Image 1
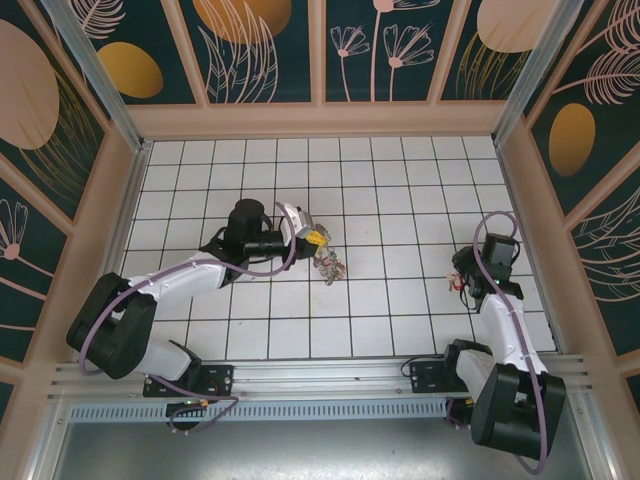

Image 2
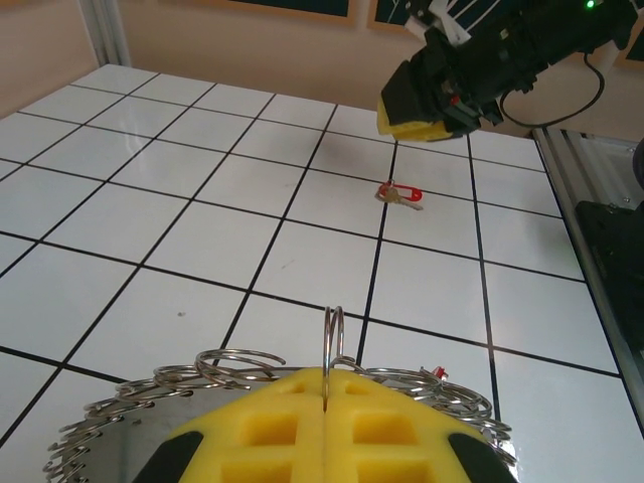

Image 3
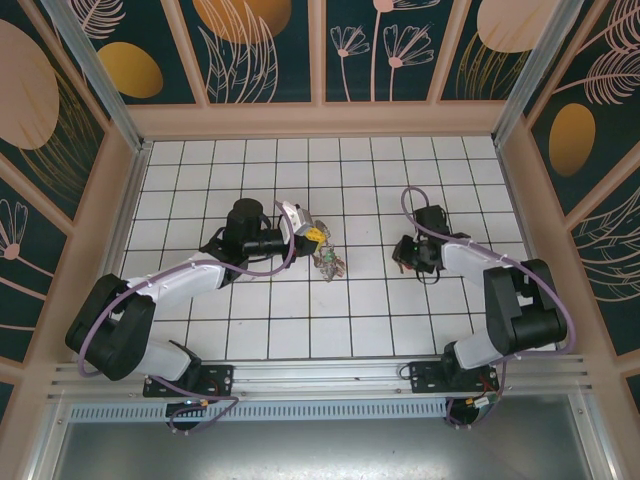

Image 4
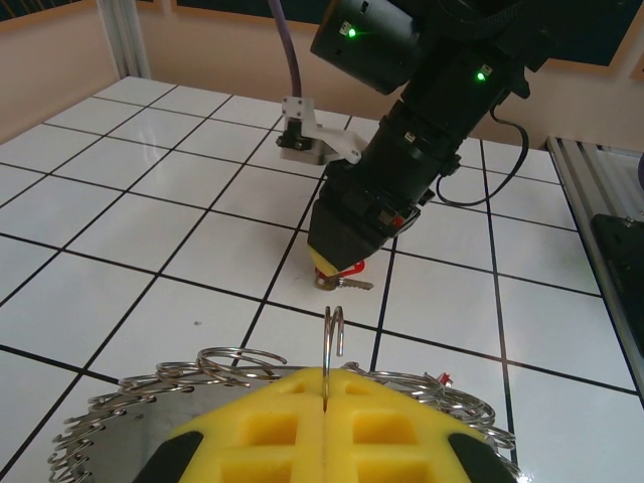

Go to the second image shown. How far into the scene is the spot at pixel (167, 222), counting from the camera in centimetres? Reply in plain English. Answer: The camera is 38.8 centimetres from the spot at pixel (167, 222).
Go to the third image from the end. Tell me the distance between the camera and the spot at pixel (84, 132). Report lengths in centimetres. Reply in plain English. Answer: Its depth is about 49.8 centimetres.
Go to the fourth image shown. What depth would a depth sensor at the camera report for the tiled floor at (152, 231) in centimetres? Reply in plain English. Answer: 39.5 centimetres.
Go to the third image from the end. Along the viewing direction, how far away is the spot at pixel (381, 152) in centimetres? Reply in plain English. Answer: Around 52.1 centimetres.
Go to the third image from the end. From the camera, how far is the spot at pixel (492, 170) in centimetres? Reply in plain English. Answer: Looks like 50.9 centimetres.
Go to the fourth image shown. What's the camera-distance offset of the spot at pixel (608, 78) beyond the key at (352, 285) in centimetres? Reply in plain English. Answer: My estimate is 19.7 centimetres.
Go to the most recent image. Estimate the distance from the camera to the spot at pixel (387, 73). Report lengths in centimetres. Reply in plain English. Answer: Maybe 24.2 centimetres.
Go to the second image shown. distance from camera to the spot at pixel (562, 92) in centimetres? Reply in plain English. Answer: Looks like 58.6 centimetres.
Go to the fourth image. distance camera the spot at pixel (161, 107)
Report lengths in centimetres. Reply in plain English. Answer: Roughly 60.2 centimetres.
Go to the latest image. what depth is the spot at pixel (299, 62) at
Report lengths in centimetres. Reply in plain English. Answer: I'd estimate 65.1 centimetres.
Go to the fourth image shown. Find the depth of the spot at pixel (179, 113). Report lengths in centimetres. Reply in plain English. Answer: Close to 59.2 centimetres.
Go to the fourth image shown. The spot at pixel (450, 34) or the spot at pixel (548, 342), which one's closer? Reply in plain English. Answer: I'd say the spot at pixel (450, 34).
